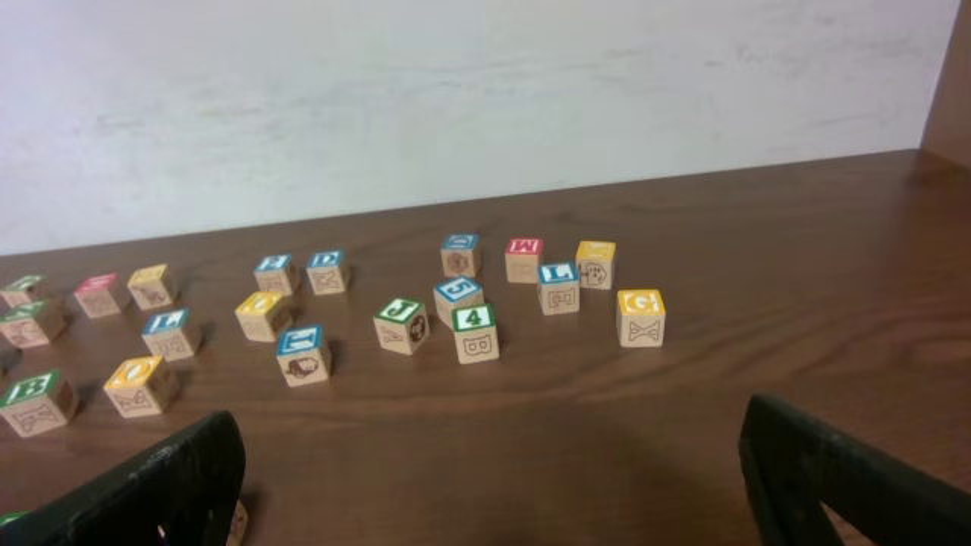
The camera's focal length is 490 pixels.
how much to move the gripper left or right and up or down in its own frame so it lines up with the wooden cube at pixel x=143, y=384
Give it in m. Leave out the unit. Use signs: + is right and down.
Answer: (-0.235, 0.141)
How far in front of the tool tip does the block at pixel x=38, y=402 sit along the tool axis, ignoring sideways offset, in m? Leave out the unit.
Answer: 0.196
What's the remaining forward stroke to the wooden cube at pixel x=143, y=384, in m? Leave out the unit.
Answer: 0.201
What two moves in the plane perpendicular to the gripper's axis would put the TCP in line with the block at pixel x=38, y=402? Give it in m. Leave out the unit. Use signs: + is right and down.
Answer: (-0.308, 0.153)
